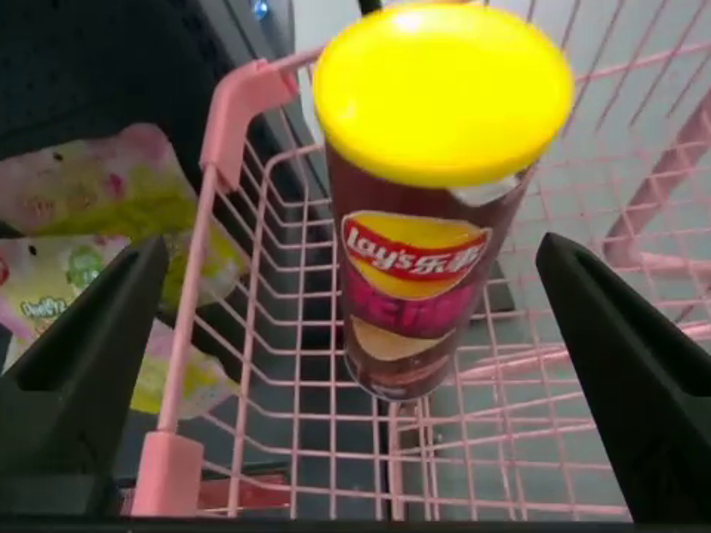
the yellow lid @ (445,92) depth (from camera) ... 4.9 in
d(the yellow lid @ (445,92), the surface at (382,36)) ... 1.1 in
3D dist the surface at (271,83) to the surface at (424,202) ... 8.3 in
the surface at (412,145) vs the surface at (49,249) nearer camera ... The surface at (412,145)
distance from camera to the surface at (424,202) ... 5.0 in
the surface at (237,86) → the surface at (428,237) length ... 8.1 in
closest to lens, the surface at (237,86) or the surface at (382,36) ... The surface at (382,36)
